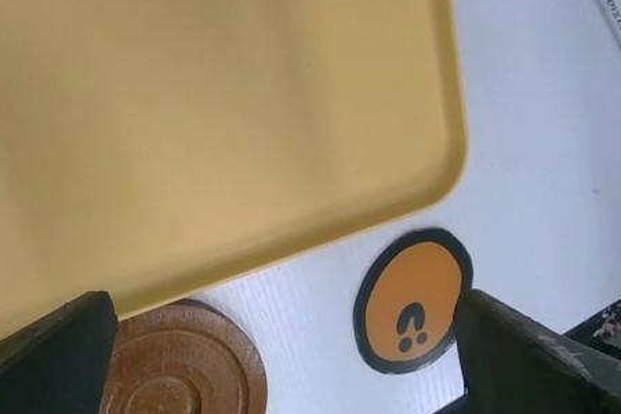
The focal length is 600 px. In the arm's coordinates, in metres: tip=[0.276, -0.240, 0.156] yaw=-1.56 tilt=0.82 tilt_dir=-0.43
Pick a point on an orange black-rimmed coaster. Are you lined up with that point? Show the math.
Orange black-rimmed coaster: at (417, 278)
Spot straight below the gripper: (156, 222)
Error right in the picture ≈ 0.154 m
Error up in the picture ≈ -0.045 m
Picture right, in the arm's axes = (cos(yaw), sin(yaw)) = (cos(-1.56), sin(-1.56)) = (0.011, -1.000)
Picture up, in the arm's axes = (-sin(yaw), cos(yaw)) = (1.000, 0.011)
Move = error right × picture right + error up × picture up = 0.154 × (0.011, -1.000) + (-0.045) × (1.000, 0.011) = (-0.043, -0.154) m
Target = tip + move = (0.276, -0.240) + (-0.043, -0.154) = (0.233, -0.394) m
Distance to move = √((-0.043)² + (-0.154)²) = 0.160 m
Lined up (within 0.02 m)? 0.160 ≥ 0.02, so no
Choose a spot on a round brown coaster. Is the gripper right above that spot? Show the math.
Round brown coaster: at (181, 410)
Spot straight below the gripper: (156, 222)
Error right in the picture ≈ 0.009 m
Error up in the picture ≈ -0.097 m
Picture right, in the arm's axes = (cos(yaw), sin(yaw)) = (cos(-1.56), sin(-1.56)) = (0.011, -1.000)
Picture up, in the arm's axes = (-sin(yaw), cos(yaw)) = (1.000, 0.011)
Move = error right × picture right + error up × picture up = 0.009 × (0.011, -1.000) + (-0.097) × (1.000, 0.011) = (-0.097, -0.010) m
Target = tip + move = (0.276, -0.240) + (-0.097, -0.010) = (0.179, -0.250) m
Distance to move = √((-0.097)² + (-0.010)²) = 0.098 m
Lined up (within 0.02 m)? 0.098 ≥ 0.02, so no
